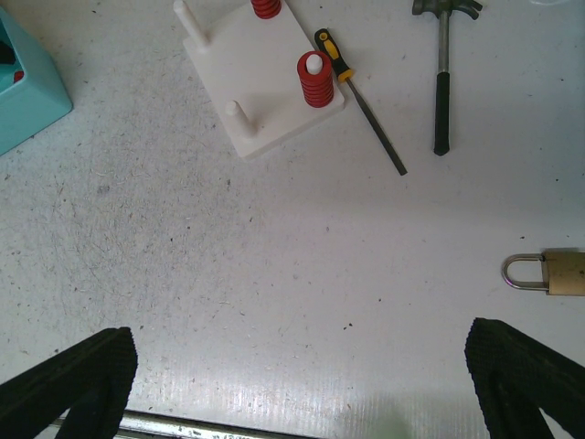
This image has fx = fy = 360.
**Is the black screwdriver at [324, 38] leftward or rightward of the gripper?**
right

**Suppose you drive the end effector forward by 42cm. Would you still come up short of the teal bin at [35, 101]? (yes/no)**
No

**How much reach is still needed along the approach axis to get level with the black screwdriver (cm)?**
34.1

**L/R offset to the teal bin from the tips (cm)? Count right as positive.**
-27.3

**To center the gripper's aim on the black screwdriver, which vertical direction in the camera picture?**
up

**image from the wrist: is it up or down to get on the teal bin**
up

